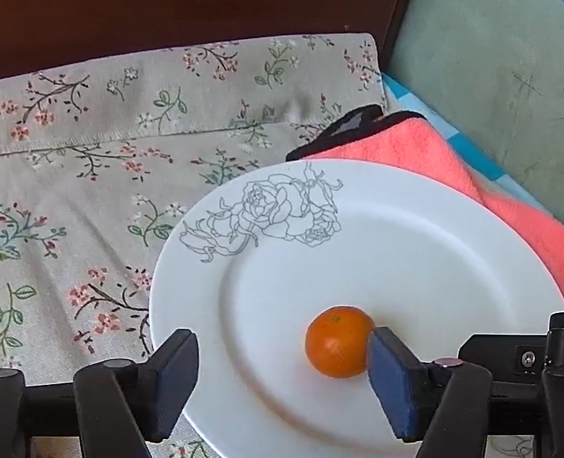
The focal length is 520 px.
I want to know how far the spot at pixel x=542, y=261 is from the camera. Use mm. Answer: Somewhere near 271 mm.
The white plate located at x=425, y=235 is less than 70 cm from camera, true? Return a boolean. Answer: true
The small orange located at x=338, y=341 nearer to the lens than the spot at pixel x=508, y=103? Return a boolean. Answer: true
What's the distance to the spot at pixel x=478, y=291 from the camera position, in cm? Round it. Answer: Depth: 26 cm.
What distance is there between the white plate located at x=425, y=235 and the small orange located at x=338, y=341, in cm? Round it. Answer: Just about 11 cm.
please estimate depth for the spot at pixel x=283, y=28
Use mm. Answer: The depth is 390 mm.
